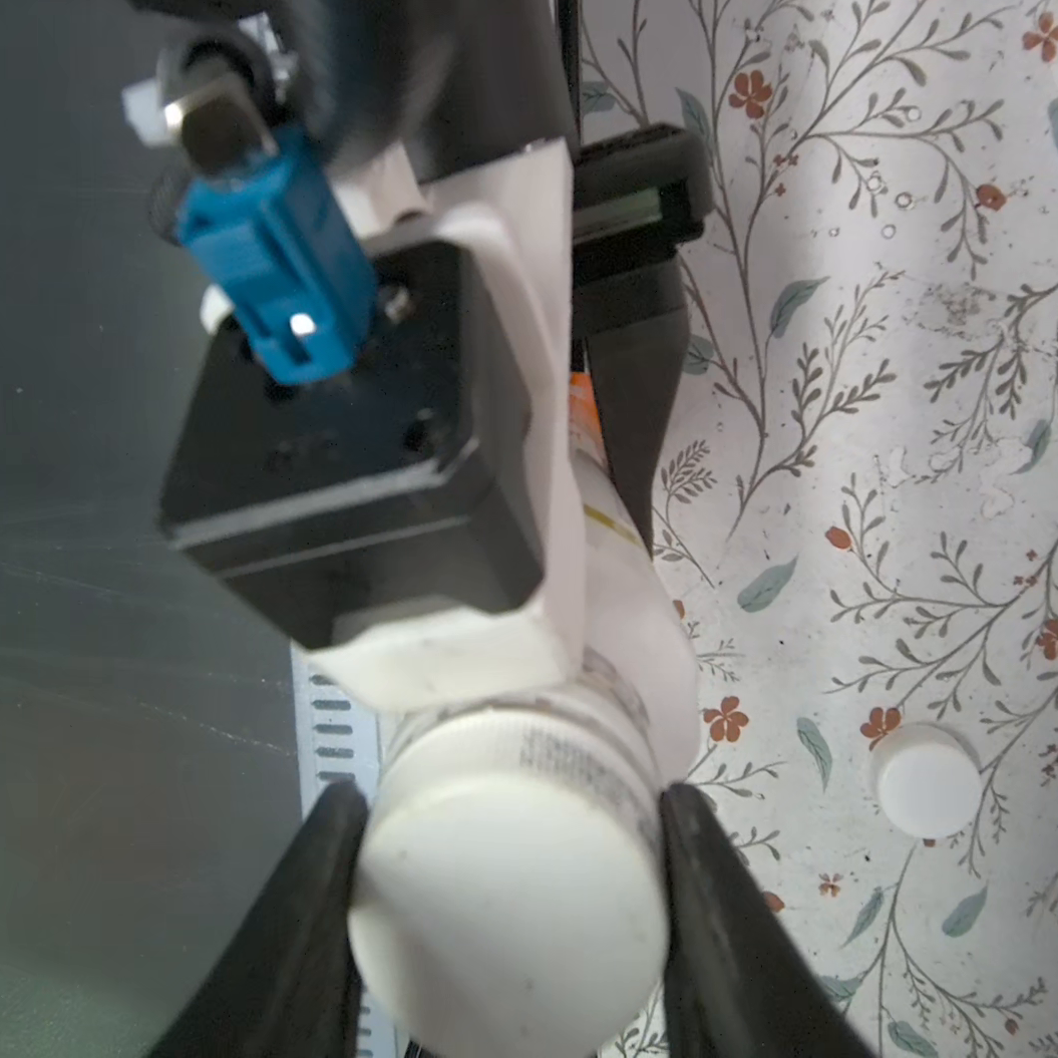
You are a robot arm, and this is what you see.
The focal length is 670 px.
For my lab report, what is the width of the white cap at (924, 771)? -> about 4.0 cm
